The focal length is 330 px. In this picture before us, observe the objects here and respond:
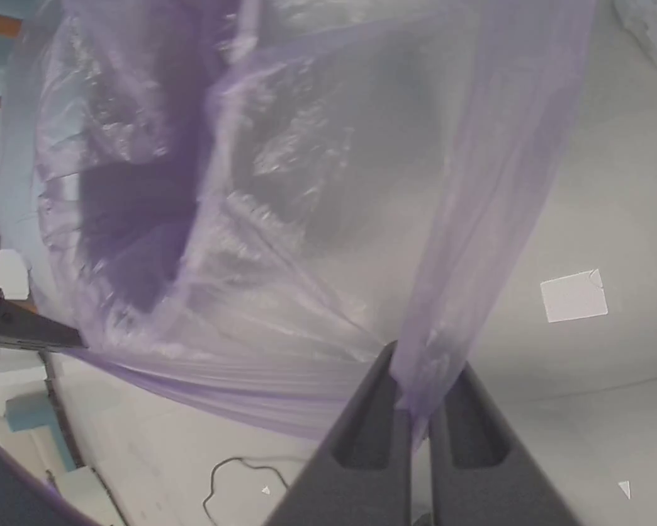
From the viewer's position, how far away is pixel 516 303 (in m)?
0.252

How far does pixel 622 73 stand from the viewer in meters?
0.160

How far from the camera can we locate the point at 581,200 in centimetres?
20.5

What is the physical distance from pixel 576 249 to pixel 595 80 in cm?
14.8

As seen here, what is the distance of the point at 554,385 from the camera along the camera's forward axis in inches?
9.48

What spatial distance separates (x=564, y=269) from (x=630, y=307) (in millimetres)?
65

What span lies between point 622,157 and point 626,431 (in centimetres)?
24.5

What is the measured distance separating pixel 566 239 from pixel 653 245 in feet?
0.244

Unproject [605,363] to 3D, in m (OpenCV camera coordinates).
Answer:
(0.219, 0.100, 0.211)

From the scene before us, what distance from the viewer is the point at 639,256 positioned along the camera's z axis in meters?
0.183

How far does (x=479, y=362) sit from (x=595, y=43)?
30.8 cm

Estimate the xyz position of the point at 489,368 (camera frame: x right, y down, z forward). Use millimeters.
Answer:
(140, 102, 275)

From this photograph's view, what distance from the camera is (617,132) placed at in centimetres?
17.6

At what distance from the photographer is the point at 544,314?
0.782ft

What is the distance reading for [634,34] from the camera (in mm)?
144

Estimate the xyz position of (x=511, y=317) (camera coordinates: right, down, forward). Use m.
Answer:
(0.153, 0.054, 0.257)

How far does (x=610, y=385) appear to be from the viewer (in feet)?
0.690

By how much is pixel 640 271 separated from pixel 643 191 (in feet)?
0.217
